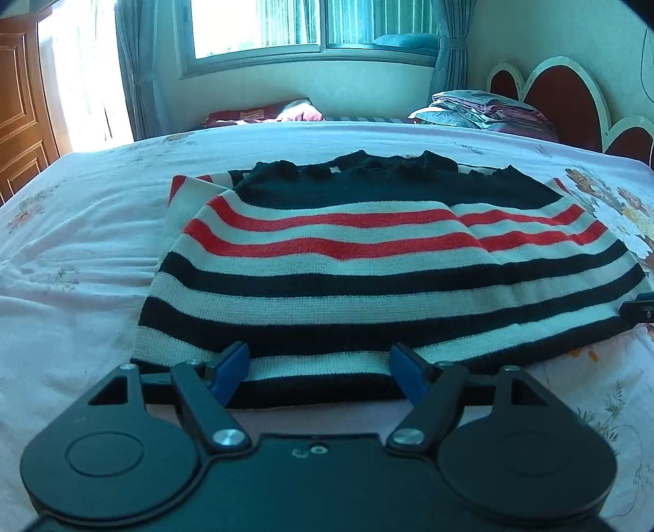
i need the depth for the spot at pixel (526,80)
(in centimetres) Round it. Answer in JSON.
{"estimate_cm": 121}
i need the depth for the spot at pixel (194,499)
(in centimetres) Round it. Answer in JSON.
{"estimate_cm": 4}
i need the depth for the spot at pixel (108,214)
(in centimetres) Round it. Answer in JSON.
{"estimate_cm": 28}
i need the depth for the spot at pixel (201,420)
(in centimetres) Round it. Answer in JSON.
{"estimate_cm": 6}
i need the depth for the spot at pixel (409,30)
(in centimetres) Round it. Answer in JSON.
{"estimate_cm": 152}
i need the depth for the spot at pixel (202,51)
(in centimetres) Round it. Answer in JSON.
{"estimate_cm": 142}
